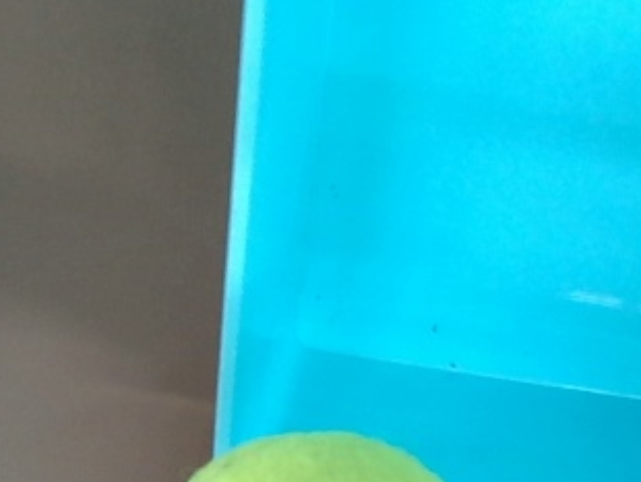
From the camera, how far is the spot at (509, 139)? 29.4 centimetres
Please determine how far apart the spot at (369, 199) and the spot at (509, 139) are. 5.7 centimetres
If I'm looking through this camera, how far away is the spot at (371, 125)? 29.6 centimetres
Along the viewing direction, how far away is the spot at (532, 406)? 32.9 centimetres
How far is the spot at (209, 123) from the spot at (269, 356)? 8.8 centimetres
